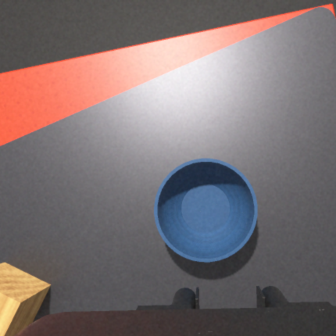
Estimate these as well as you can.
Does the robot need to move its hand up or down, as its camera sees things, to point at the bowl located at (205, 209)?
up
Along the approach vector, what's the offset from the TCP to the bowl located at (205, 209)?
about 15.4 centimetres
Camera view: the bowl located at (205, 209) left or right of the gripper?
left
